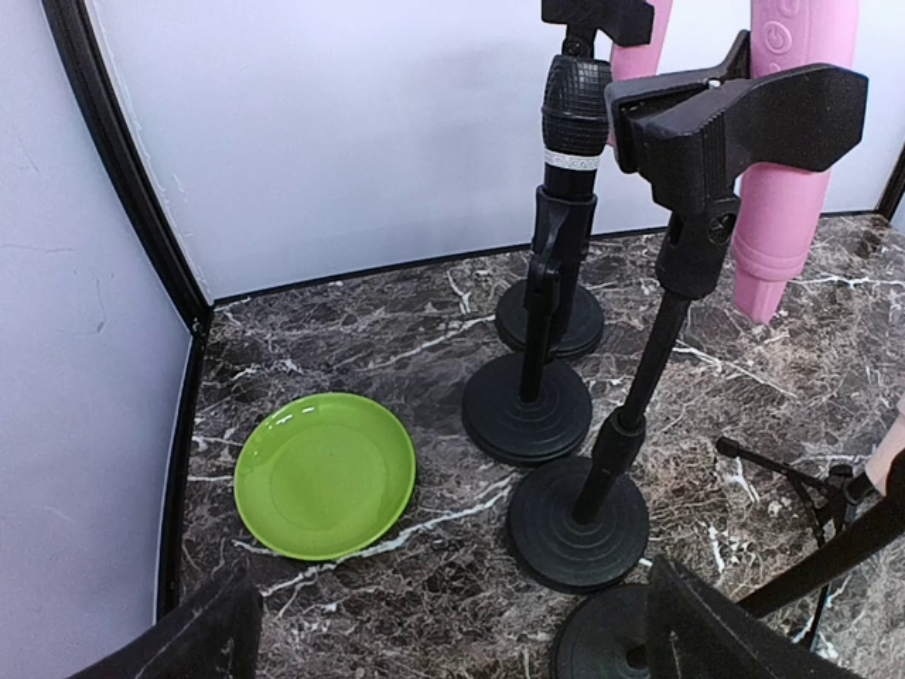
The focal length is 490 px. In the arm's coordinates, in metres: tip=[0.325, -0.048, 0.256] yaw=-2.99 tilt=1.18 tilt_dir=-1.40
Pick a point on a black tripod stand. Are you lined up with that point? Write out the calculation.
Black tripod stand: at (689, 130)
Going straight down, the gripper lands at: (468, 677)
Error right in the image ≈ 0.059 m
Error up in the image ≈ 0.078 m
Image right, in the arm's axes = (cos(yaw), sin(yaw)) = (cos(-2.99), sin(-2.99)) = (-0.989, -0.151)
Image up, in the arm's axes = (-sin(yaw), cos(yaw)) = (0.151, -0.989)
Move = error right * image right + error up * image up = 0.059 * (-0.989, -0.151) + 0.078 * (0.151, -0.989) = (-0.047, -0.086) m
New position = tip + move = (0.325, -0.048) + (-0.047, -0.086) = (0.278, -0.134) m
Length of the move = sqrt((-0.047)^2 + (-0.086)^2) = 0.098 m
Lined up (within 0.02 m)? 0.098 >= 0.02, so no
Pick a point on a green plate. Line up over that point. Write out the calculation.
Green plate: at (325, 470)
Going straight down, the gripper lands at: (468, 677)
Error right in the image ≈ -0.112 m
Error up in the image ≈ 0.162 m
Image right, in the arm's axes = (cos(yaw), sin(yaw)) = (cos(-2.99), sin(-2.99)) = (-0.989, -0.151)
Image up, in the arm's axes = (-sin(yaw), cos(yaw)) = (0.151, -0.989)
Move = error right * image right + error up * image up = -0.112 * (-0.989, -0.151) + 0.162 * (0.151, -0.989) = (0.135, -0.143) m
New position = tip + move = (0.325, -0.048) + (0.135, -0.143) = (0.460, -0.191) m
Length of the move = sqrt(0.135^2 + (-0.143)^2) = 0.197 m
Lined up before moving (within 0.02 m)? 0.197 >= 0.02, so no
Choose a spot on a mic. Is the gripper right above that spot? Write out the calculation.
Mic: at (793, 31)
Going straight down, the gripper lands at: (468, 677)
Error right in the image ≈ 0.099 m
Error up in the image ≈ 0.096 m
Image right, in the arm's axes = (cos(yaw), sin(yaw)) = (cos(-2.99), sin(-2.99)) = (-0.989, -0.151)
Image up, in the arm's axes = (-sin(yaw), cos(yaw)) = (0.151, -0.989)
Move = error right * image right + error up * image up = 0.099 * (-0.989, -0.151) + 0.096 * (0.151, -0.989) = (-0.083, -0.110) m
New position = tip + move = (0.325, -0.048) + (-0.083, -0.110) = (0.242, -0.158) m
Length of the move = sqrt((-0.083)^2 + (-0.110)^2) = 0.138 m
Lined up (within 0.02 m)? 0.138 >= 0.02, so no
